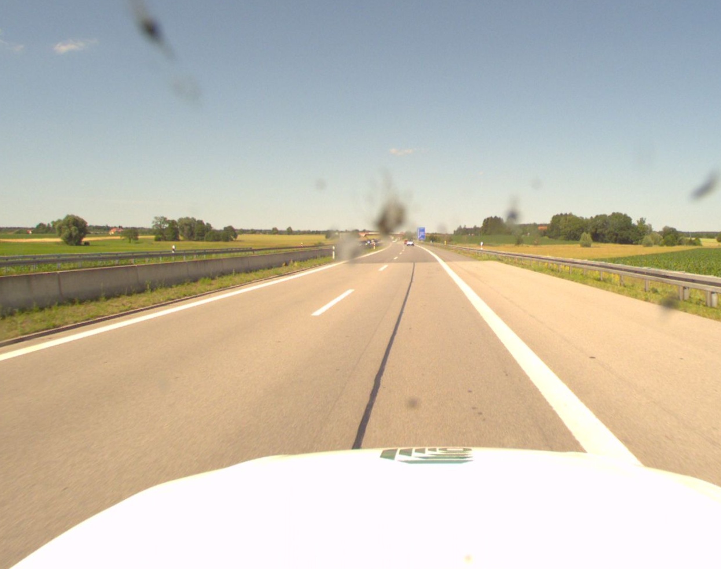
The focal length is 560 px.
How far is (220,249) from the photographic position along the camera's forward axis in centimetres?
5831

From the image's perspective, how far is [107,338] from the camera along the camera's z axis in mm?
10173

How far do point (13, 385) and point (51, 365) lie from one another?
1.03 metres

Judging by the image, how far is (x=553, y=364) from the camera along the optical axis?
6.76 meters

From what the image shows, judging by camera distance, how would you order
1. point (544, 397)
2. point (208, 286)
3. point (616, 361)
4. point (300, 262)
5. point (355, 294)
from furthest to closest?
point (300, 262)
point (208, 286)
point (355, 294)
point (616, 361)
point (544, 397)

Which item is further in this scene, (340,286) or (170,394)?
(340,286)

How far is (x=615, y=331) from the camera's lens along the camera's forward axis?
8860 millimetres

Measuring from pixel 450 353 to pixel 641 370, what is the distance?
2447 mm

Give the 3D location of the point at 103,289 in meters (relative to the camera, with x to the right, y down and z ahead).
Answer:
(-6.54, 0.07, 15.35)

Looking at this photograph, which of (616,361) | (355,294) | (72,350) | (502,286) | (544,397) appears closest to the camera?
(544,397)

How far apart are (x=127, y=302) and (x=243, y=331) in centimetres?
603

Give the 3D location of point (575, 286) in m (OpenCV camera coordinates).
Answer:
(6.94, 0.06, 17.41)

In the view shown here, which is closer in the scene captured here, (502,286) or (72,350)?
(72,350)

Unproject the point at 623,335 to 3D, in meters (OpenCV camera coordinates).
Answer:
(4.16, 0.80, 8.52)

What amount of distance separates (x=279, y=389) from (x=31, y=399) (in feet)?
8.09

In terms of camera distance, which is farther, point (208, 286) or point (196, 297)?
point (208, 286)

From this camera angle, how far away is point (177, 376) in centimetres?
699

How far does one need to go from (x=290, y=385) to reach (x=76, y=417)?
1955 mm

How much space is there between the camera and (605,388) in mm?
5556

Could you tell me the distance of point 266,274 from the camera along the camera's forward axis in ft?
87.5

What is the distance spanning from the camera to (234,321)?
11.7m

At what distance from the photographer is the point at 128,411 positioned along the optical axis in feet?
18.3

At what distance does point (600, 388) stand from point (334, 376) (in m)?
2.91
